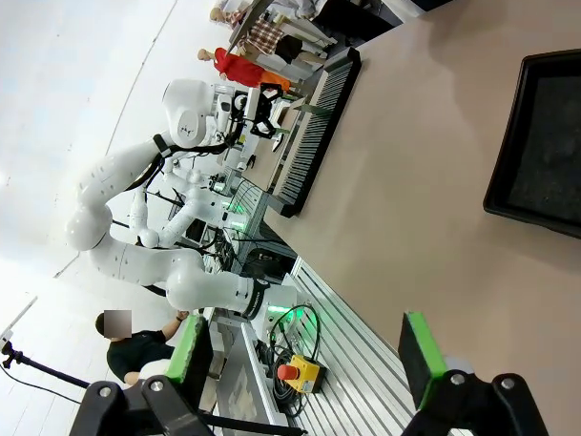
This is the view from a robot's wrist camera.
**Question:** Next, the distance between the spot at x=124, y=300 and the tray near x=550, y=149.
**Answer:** Approx. 5.18 m.

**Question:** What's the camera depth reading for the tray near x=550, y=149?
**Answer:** Approx. 0.26 m.

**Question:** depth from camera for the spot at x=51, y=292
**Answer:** Approx. 3.71 m.

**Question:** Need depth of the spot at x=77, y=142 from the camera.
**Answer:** Approx. 4.55 m.

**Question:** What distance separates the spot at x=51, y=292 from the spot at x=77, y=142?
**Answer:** Approx. 2.31 m.

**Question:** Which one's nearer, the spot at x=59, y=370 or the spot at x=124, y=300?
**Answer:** The spot at x=59, y=370.

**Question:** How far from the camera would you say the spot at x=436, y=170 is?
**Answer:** Approx. 0.45 m.

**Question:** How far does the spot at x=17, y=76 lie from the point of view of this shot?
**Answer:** Approx. 3.85 m.

